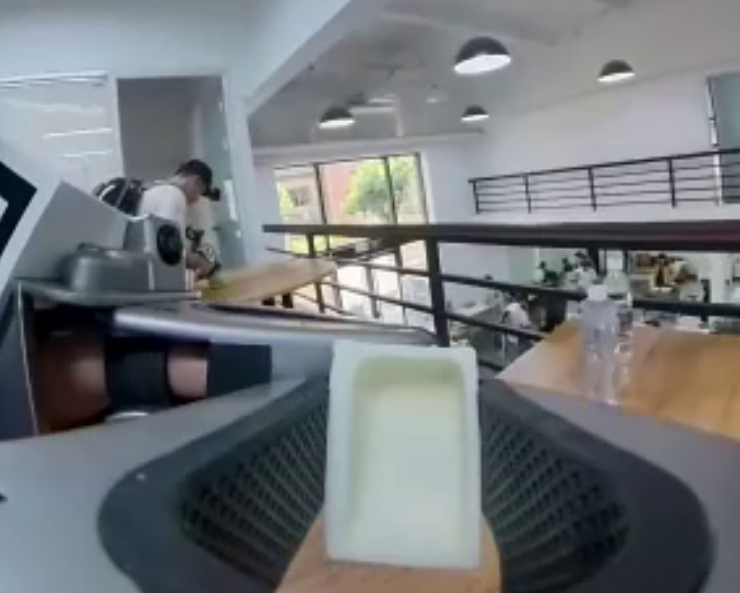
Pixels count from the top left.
**camera to the spot at pixel (717, 275) distance pls**
4.88 m

**Depth estimate for the spot at pixel (665, 288), please.**
6.37 m

**depth of the spot at pixel (594, 165)**
5.63 m

**Identify whichever of the spot at pixel (589, 173) and the spot at pixel (678, 24) lies farther from the camera.**
the spot at pixel (589, 173)

**Is the spot at pixel (505, 241) nearer the camera than the spot at pixel (312, 22), or is it the reverse?**
the spot at pixel (505, 241)

**In three-dimensional space, how far apart are the spot at pixel (312, 22) and the spot at pixel (678, 24)?**
5.65 m

**distance from the spot at pixel (665, 288) to the spot at pixel (505, 241)?**
7.13 m

